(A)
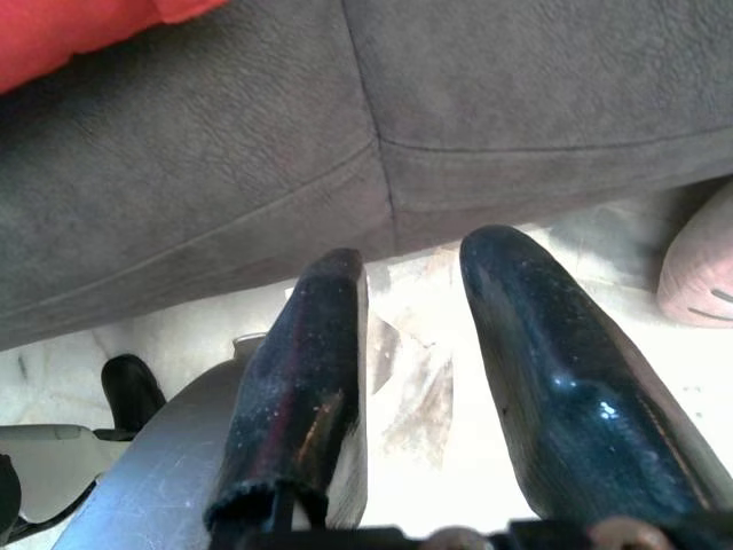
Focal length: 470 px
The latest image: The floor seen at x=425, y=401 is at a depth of 25.4 inches.
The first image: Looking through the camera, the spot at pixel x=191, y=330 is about 26.1 inches away.
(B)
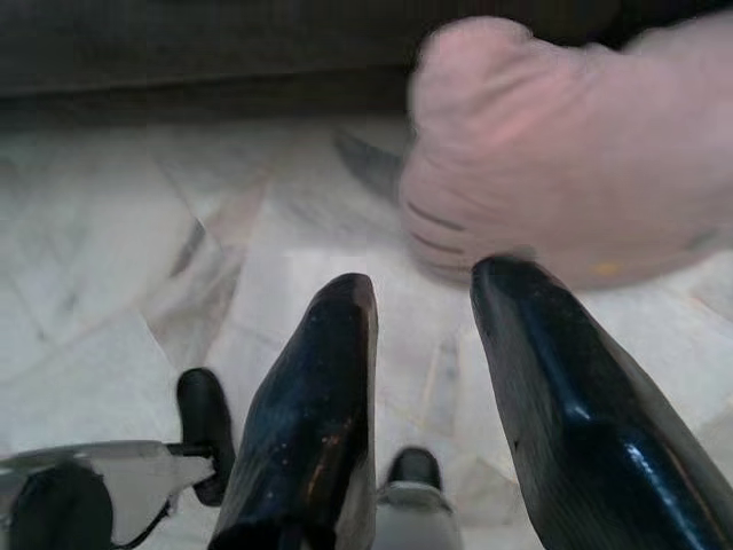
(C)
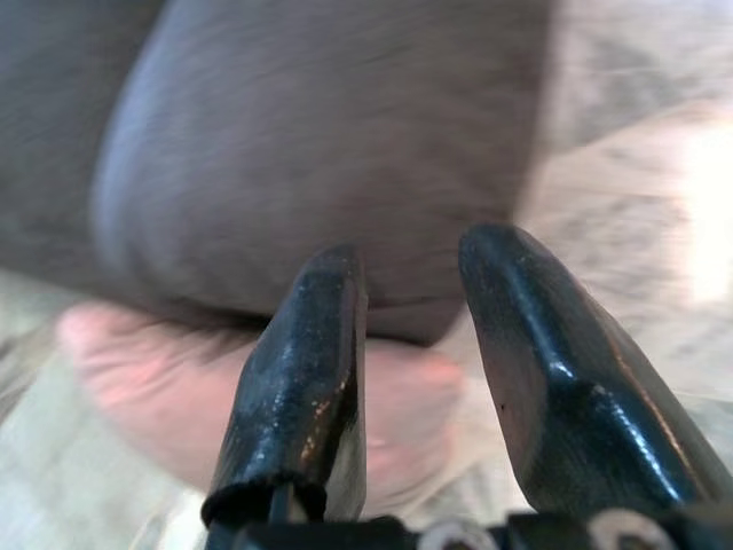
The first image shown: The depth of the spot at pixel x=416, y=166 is 9.4 inches.
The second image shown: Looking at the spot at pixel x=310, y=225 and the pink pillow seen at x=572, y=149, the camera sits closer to the pink pillow seen at x=572, y=149.
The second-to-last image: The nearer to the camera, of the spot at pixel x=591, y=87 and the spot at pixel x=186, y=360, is the spot at pixel x=591, y=87.
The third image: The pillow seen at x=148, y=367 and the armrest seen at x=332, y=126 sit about 14.5 inches from each other.
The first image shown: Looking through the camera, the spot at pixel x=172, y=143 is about 8.4 inches away.
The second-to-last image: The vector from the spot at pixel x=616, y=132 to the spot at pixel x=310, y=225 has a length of 17.8 inches.
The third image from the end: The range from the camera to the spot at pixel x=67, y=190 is 8.5 inches.
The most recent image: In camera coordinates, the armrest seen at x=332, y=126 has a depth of 8.4 inches.
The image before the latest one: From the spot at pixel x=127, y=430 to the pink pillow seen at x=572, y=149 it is 27.5 inches.
